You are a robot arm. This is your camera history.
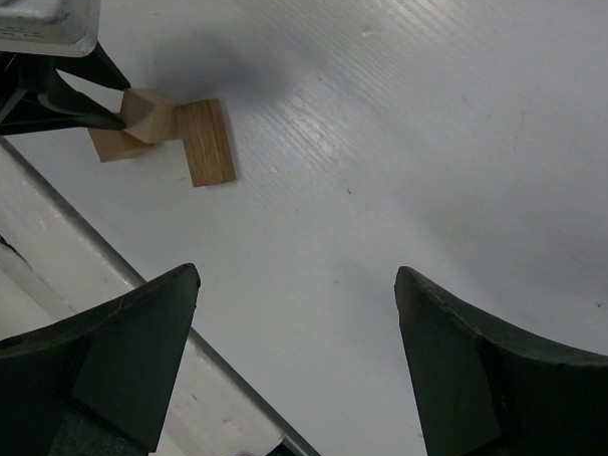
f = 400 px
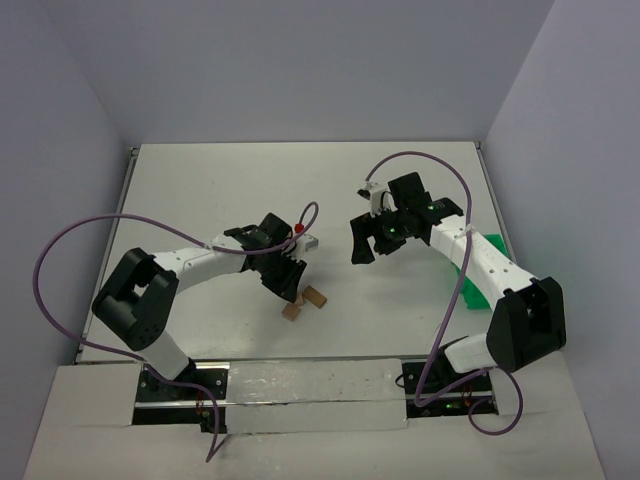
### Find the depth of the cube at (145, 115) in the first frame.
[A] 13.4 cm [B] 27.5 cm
B

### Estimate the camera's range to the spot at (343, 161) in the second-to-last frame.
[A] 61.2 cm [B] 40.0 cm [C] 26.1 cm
C

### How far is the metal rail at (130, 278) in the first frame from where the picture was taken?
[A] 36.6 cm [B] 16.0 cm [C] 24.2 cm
A

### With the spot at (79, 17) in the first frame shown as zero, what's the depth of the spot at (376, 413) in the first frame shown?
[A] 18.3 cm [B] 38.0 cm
A

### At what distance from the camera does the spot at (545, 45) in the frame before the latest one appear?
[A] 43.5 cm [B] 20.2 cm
B

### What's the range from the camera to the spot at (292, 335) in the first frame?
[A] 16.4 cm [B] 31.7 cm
B

